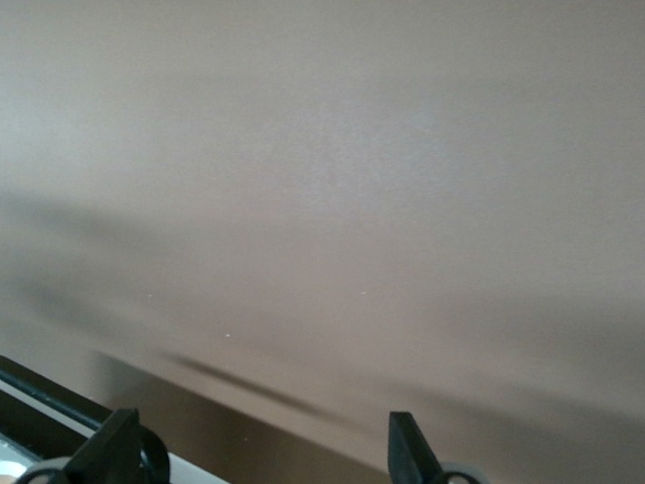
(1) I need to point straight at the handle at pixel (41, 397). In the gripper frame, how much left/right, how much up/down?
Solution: Left: 0.129 m, then down: 0.021 m.
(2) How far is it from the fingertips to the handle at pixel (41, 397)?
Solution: Approximately 0.147 m.
